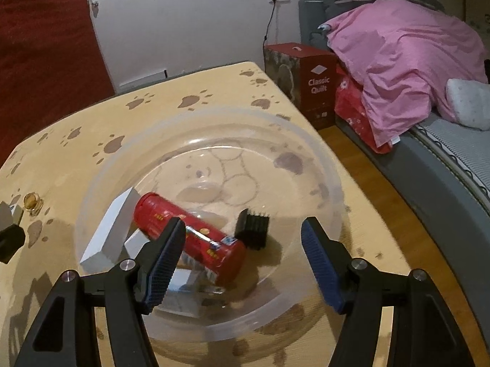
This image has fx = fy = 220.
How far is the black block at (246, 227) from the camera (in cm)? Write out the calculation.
True span ≈ 2.1 cm
Endpoints: (235, 225), (267, 233)
Span in pixels = √((267 − 235)² + (233 − 225)²) = 33 px
Depth = focal length × true span ÷ span in pixels = 220 × 2.1 ÷ 33 = 14.0 cm
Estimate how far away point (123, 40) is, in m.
1.282
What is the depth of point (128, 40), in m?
1.291
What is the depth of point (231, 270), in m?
0.129
